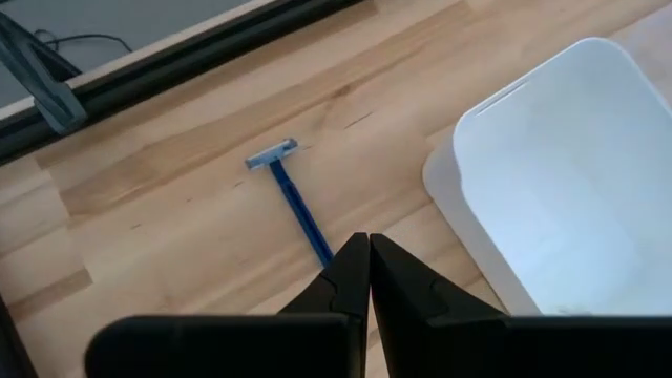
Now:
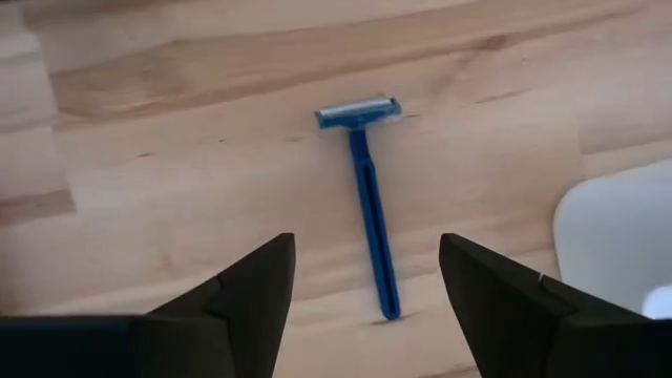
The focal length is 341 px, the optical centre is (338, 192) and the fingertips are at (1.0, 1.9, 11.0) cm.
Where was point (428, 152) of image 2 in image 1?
[327, 165]
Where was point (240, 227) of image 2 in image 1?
[215, 255]
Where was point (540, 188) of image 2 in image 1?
[406, 165]
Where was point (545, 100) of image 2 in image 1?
[388, 113]
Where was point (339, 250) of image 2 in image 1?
[289, 249]
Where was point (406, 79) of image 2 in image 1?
[297, 126]
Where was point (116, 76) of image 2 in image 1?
[106, 180]
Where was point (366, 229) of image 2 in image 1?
[303, 229]
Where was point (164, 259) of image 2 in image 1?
[165, 298]
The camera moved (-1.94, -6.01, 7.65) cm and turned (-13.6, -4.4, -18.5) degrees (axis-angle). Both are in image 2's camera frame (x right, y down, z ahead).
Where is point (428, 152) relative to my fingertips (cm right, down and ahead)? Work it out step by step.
Same point in image 1: (327, 165)
Lens distortion: small
Without the rotation = (327, 165) rotated by (13.6, 4.4, 18.5) degrees = (376, 84)
Disparity in y = 84 − 152 = -68 px
Pixels from centre = 84 − 192 = -108 px
Depth = (focal length × move down − pixels from centre × move ahead) / disparity = (341 × (-6.01) − (-108) × 7.65) / (-68) = (-2049.41 − (-826.2)) / (-68) = -1223.21 / (-68) = 18.0 cm
Right of the camera = (x − centre x) × depth / focal length = (428 − 338) × 18.0 / 341 = 4.8 cm
Down from the camera = (y − centre y) × depth / focal length = (152 − 192) × 18.0 / 341 = -2.1 cm
From the fingertips = (right, down, depth) − fingertips = (4.8, -2.1, 18.0) − (1.0, 1.9, 11.0) = (3.8, -4.0, 7.0) cm
Between the fingers? no
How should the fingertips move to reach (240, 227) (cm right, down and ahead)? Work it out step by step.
Same point in image 1: (215, 255)
Lens distortion: small
Without the rotation = (215, 255) rotated by (13.6, 4.4, 18.5) degrees = (243, 137)
Disparity in y = 137 − 227 = -90 px
Pixels from centre = 137 − 192 = -55 px
Depth = (focal length × move down − pixels from centre × move ahead) / disparity = (341 × (-6.01) − (-55) × 7.65) / (-90) = (-2049.41 − (-420.75)) / (-90) = -1628.66 / (-90) = 18.1 cm
Right of the camera = (x − centre x) × depth / focal length = (240 − 338) × 18.1 / 341 = -5.2 cm
Down from the camera = (y − centre y) × depth / focal length = (227 − 192) × 18.1 / 341 = 1.9 cm
From the fingertips = (right, down, depth) − fingertips = (-5.2, 1.9, 18.1) − (1.0, 1.9, 11.0) = (-6.2, 0.0, 7.1) cm
Between the fingers? no
